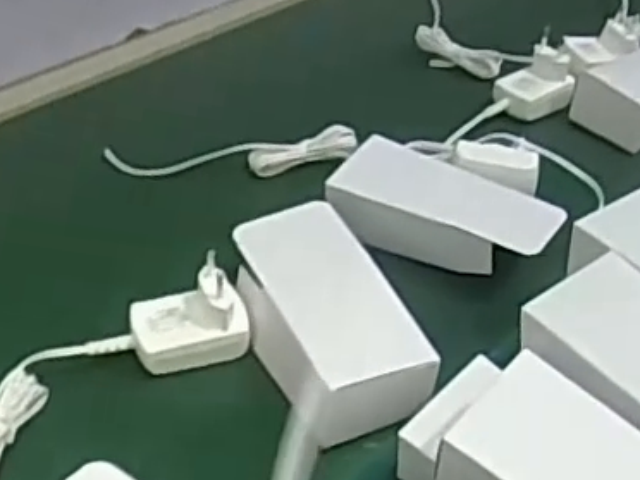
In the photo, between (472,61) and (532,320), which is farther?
(472,61)

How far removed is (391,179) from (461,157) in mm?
87

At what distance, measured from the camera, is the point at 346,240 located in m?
0.574

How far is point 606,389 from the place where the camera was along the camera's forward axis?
44.2 centimetres

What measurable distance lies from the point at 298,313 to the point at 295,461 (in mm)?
215

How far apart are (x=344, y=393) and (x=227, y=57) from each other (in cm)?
43.9

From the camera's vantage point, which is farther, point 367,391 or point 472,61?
point 472,61

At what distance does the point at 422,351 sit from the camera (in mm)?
516

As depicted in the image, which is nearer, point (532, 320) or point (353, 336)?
point (532, 320)

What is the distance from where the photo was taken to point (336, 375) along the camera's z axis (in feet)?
1.670

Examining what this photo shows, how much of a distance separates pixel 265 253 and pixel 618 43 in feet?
1.332

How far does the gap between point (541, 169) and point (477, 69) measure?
0.175 meters

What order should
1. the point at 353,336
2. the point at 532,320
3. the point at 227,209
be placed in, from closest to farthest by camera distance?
1. the point at 532,320
2. the point at 353,336
3. the point at 227,209

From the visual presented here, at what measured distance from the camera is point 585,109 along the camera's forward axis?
0.774m

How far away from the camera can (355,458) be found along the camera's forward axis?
0.509 meters

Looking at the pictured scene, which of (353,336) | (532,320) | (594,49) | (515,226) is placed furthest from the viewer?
(594,49)

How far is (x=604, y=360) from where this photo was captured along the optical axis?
0.456 metres

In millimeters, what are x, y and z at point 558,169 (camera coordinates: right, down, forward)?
(163, -49, 675)

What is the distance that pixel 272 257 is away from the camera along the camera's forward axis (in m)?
0.569

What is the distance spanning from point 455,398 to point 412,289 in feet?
0.559

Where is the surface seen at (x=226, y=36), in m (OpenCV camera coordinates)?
(-0.078, -0.171, 0.866)

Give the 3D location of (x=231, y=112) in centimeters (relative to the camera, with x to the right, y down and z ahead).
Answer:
(-7.6, -11.0, 88.5)

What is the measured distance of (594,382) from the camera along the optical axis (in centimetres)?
44.5
